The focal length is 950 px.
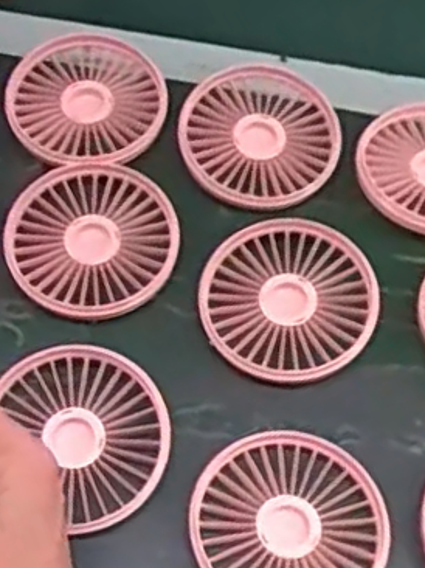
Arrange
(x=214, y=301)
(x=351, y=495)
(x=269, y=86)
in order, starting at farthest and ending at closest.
(x=269, y=86), (x=214, y=301), (x=351, y=495)

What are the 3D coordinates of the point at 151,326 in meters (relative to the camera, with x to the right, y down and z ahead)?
(-0.032, 0.022, 0.485)

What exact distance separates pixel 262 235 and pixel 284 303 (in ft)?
0.133

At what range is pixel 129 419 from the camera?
0.447 m

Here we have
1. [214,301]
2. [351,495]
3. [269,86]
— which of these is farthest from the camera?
[269,86]

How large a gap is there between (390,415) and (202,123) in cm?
19.1

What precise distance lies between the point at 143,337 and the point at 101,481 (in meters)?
0.081

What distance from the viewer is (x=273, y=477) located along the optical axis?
0.447m

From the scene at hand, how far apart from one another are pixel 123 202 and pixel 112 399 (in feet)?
0.362

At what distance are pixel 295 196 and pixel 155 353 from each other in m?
0.116

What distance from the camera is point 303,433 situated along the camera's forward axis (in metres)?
0.450

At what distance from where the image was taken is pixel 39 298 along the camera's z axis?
1.562 feet

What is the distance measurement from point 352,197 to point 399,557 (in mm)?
196

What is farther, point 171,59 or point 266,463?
point 171,59

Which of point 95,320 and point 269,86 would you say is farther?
point 269,86

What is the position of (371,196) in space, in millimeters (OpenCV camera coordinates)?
(86, -47, 517)

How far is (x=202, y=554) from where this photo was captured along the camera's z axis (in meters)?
0.418

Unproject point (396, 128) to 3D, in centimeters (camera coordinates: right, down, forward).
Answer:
(10.4, -8.8, 54.3)

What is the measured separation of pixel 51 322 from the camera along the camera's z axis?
0.476m

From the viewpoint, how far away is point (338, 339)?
1.561 feet

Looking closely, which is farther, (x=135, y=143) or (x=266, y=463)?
(x=135, y=143)

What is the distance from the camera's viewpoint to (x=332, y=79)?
58.4 centimetres

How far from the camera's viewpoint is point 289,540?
1.396 ft
